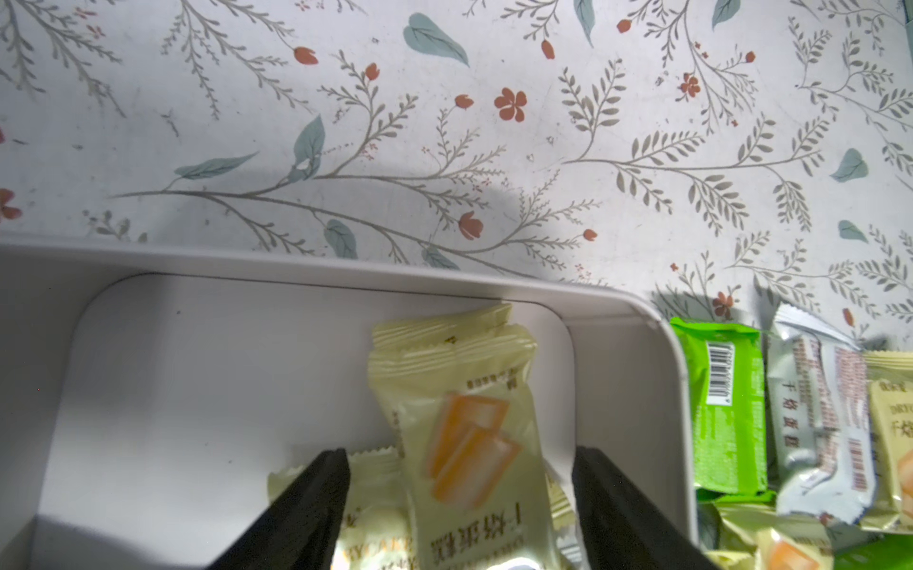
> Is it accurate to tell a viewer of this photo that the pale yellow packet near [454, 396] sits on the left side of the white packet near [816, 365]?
yes
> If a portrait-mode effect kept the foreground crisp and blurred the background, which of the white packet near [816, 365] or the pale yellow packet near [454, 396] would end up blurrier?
the white packet
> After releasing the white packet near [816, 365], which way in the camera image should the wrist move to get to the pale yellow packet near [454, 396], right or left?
left
